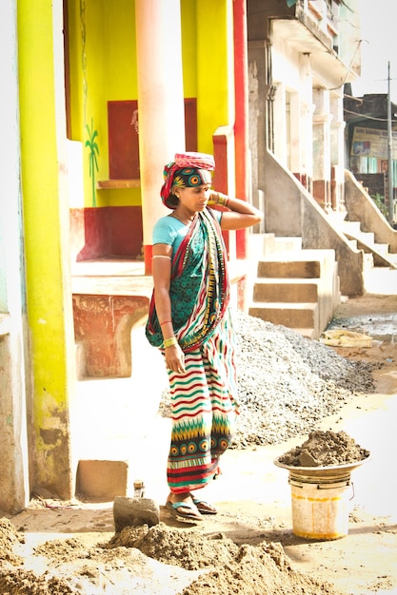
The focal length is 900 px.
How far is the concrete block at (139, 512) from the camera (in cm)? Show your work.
Endpoints: (112, 514), (160, 514)
True size ≈ 22.5 cm
Apparent size = 160 - 112 = 48 px
Distance from the camera = focal length × true size / apparent size = 900 × 22.5 / 48 = 421.9 cm
